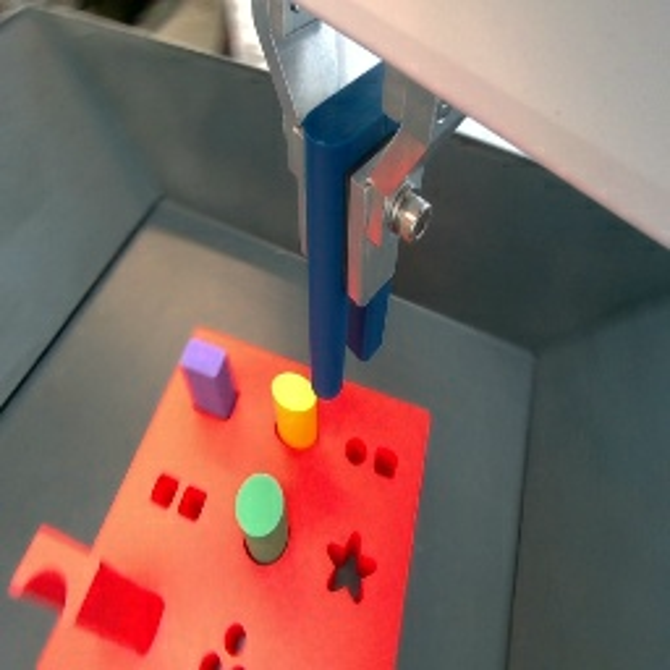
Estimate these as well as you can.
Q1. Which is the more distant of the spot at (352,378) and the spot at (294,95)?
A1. The spot at (352,378)

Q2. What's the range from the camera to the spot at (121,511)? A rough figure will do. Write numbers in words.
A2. Thirty-two centimetres

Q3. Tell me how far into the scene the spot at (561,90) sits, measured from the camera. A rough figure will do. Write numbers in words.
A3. Six centimetres

